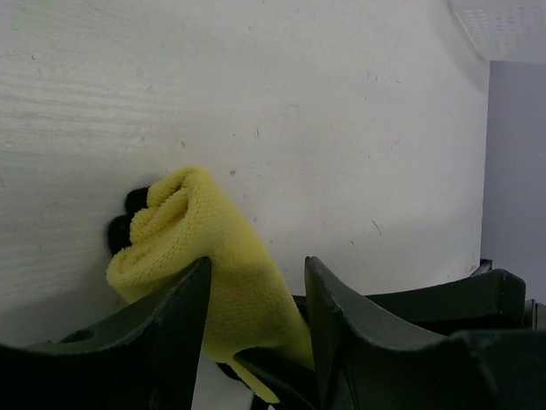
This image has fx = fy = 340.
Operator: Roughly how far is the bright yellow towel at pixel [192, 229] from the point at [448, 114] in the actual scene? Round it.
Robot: 44 cm
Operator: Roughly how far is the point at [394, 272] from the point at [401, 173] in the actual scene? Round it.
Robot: 10 cm
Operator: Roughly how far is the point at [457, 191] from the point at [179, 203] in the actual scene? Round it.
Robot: 49 cm
